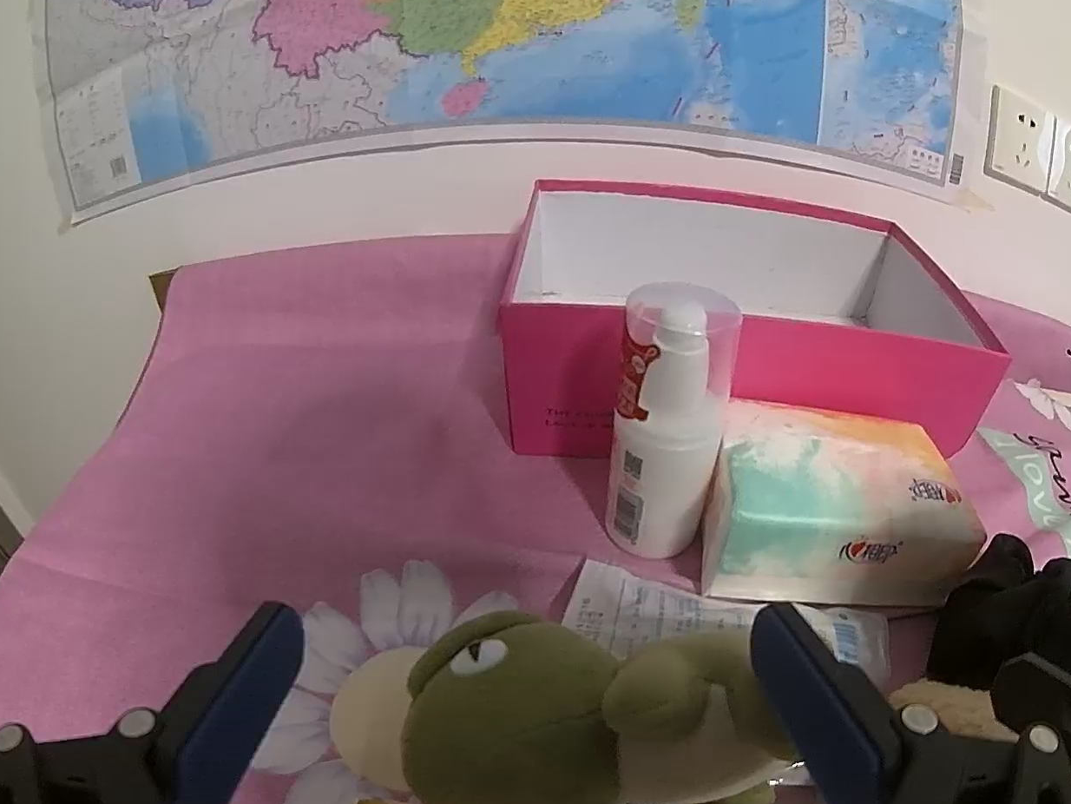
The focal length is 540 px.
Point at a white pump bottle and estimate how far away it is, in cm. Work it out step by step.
Position in the image: (664, 451)
Edges: (615, 416), (723, 427)
Span in pixels = √((723 - 615)² + (427 - 416)²) = 109 px
True span ≈ 4.2 cm
Distance from the camera = focal length × true span / span in pixels = 540 × 4.2 / 109 = 20.8 cm
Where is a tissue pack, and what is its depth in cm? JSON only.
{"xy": [833, 512], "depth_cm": 17.7}
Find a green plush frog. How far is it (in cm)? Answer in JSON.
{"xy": [521, 721], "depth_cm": 12.2}
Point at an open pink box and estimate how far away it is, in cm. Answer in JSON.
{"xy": [814, 364], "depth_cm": 22.2}
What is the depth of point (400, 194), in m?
0.395
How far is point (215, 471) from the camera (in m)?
0.286
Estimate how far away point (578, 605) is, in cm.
19.9
